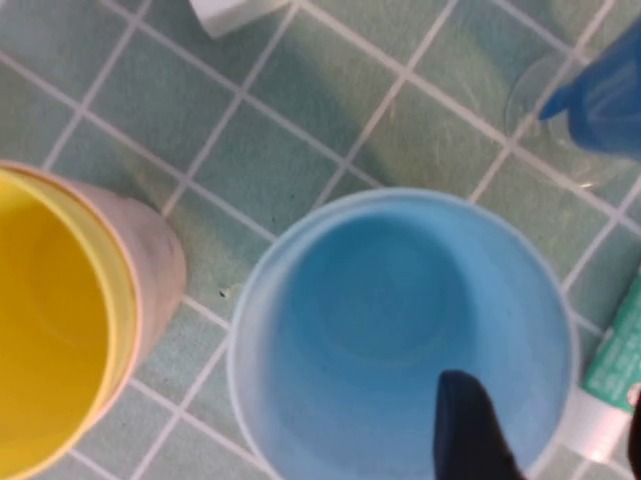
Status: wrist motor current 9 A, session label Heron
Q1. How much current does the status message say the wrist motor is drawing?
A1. 9 A

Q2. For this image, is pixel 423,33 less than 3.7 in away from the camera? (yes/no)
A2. No

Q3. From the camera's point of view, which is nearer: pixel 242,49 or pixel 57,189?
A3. Pixel 57,189

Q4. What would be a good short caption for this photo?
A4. Colourful cups on a tiled surface

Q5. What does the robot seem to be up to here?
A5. Handling or stacking cups

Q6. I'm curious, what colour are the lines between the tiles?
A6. The lines between the tiles are a pale off-white.

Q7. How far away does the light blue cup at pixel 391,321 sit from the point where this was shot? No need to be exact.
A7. Around 9 in

